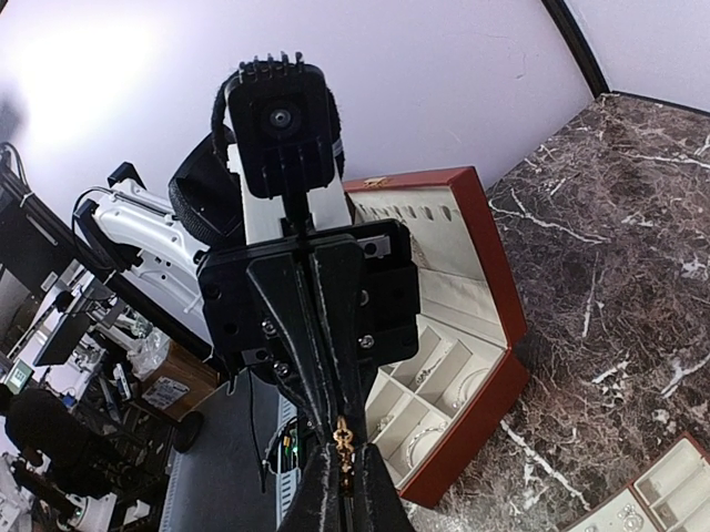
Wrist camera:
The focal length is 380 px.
**Which is nearer in depth, point [188, 74] or point [285, 366]?**
point [285, 366]

**Depth order question: does point [84, 229] come after point [624, 368] going away from the camera?**
yes

**How far is it from point [285, 366] over to point [348, 96], in centimetres?**
about 54.5 centimetres

**distance from camera to point [348, 96], in centimetres?**
about 59.3 centimetres

